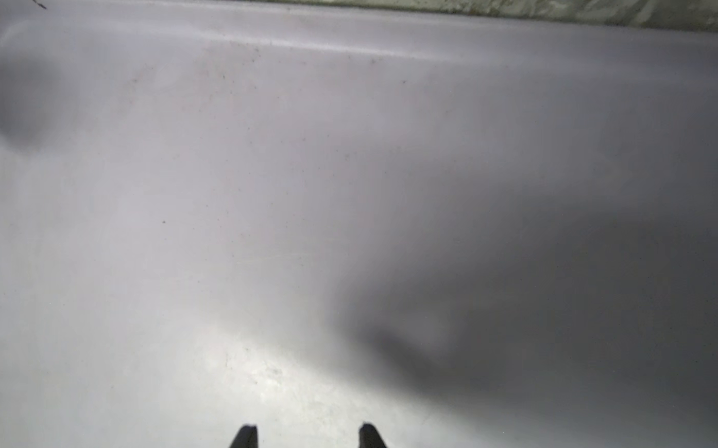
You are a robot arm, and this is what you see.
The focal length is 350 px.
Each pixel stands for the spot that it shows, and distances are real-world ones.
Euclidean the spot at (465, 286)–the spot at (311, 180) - 3 in
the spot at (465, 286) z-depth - 5 in
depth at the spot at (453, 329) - 5 in
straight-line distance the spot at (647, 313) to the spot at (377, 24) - 5 in
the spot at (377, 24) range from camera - 6 in
